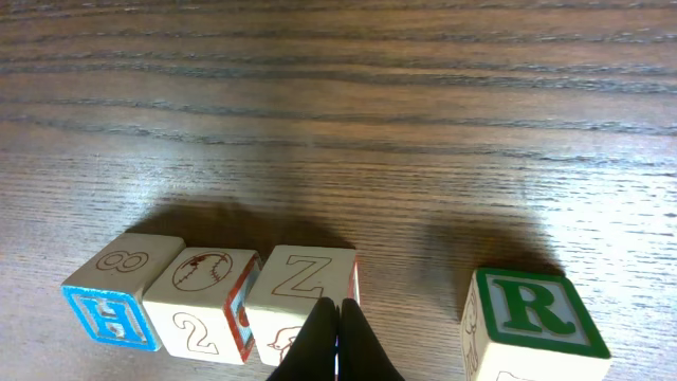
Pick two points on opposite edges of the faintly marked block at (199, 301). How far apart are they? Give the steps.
Actual span ~ 3.8 cm
Edges: (195, 358), (204, 249)
Span in pixels = sqrt((204 - 195)**2 + (358 - 249)**2) = 109 px
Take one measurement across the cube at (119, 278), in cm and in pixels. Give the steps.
Actual span ~ 4.0 cm
Edges: (105, 342), (130, 234)
Span in pixels = sqrt((130 - 105)**2 + (342 - 234)**2) = 111 px
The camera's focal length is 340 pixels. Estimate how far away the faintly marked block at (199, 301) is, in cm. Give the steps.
Depth = focal length * actual span / span in pixels = 340 * 3.8 / 109 = 11.9 cm
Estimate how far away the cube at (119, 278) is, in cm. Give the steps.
Depth = focal length * actual span / span in pixels = 340 * 4.0 / 111 = 12.3 cm
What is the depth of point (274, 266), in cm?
11.7
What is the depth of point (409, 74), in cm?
9.0
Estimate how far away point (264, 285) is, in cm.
10.9
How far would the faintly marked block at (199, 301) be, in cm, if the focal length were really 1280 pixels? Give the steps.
Depth = focal length * actual span / span in pixels = 1280 * 3.8 / 109 = 44.6 cm
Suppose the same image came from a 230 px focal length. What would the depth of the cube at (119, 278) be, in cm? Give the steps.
Depth = focal length * actual span / span in pixels = 230 * 4.0 / 111 = 8.3 cm
